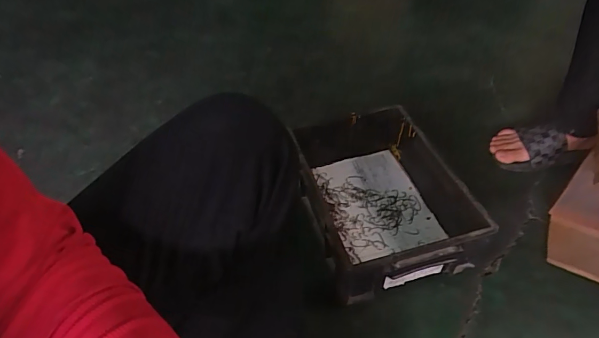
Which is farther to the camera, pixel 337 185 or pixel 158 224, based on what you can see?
pixel 337 185

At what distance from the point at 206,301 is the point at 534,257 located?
0.62 m

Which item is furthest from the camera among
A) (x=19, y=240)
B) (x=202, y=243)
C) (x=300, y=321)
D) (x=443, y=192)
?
(x=443, y=192)

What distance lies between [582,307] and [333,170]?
0.49m

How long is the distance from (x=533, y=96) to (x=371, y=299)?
737 millimetres

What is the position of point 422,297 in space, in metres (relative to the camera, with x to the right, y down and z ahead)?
(0.200, 0.209, 0.656)

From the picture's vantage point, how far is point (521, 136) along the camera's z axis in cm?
88.6

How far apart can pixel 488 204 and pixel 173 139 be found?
0.70 metres

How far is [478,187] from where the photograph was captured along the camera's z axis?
2.867 ft

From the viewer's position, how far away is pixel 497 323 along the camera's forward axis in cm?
63.5

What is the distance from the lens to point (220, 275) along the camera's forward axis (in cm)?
33.4

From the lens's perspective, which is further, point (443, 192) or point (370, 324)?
point (443, 192)

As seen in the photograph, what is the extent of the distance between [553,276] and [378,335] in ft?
1.09

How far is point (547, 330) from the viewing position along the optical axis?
630 millimetres

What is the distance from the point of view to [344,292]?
620mm

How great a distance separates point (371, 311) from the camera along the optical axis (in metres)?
0.64

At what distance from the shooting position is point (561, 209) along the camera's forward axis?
2.447 feet

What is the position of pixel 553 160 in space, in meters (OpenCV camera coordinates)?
(0.541, -0.019, 0.854)

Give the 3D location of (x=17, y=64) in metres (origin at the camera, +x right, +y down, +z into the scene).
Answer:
(-0.764, -0.283, 1.087)

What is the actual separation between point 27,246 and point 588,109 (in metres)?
0.92

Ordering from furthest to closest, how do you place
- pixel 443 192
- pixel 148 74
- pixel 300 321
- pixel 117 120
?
pixel 148 74 → pixel 117 120 → pixel 443 192 → pixel 300 321

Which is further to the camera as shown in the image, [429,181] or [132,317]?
[429,181]

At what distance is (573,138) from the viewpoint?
32.52 inches
